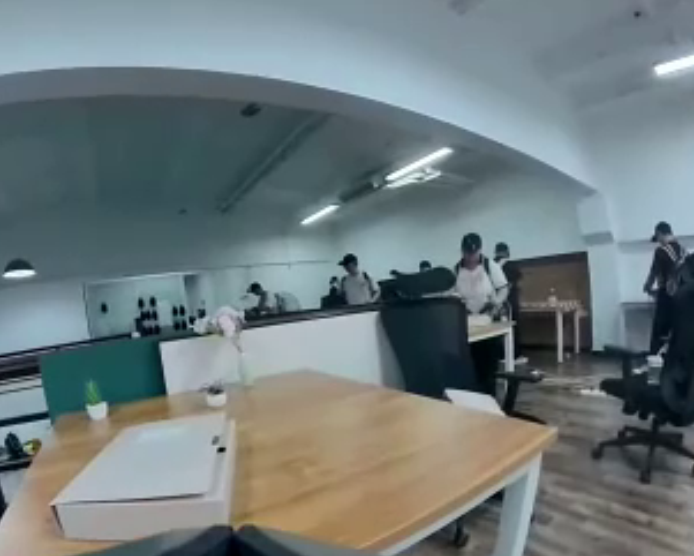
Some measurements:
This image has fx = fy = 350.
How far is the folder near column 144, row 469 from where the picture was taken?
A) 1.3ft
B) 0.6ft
A
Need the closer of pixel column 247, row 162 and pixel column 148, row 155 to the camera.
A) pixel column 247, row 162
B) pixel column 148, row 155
B
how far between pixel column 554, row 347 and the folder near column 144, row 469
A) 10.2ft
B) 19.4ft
B
